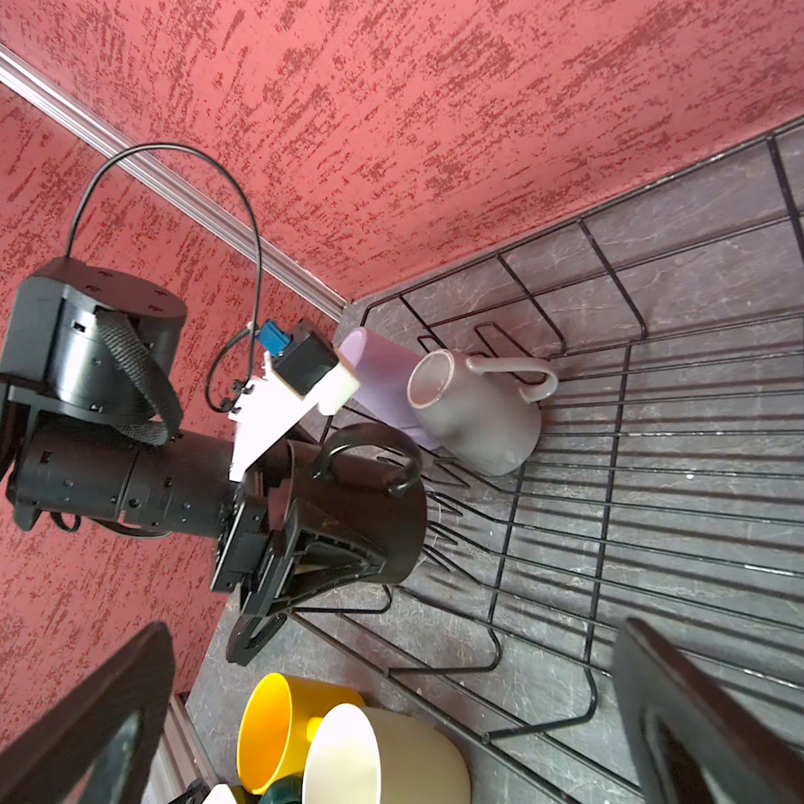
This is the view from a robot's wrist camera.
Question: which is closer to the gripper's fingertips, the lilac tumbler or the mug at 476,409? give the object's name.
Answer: the mug

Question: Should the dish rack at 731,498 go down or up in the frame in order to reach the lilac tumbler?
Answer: up

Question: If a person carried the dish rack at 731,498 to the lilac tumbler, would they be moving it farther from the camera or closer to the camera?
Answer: farther

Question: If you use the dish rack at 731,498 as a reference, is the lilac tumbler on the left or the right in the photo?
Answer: left

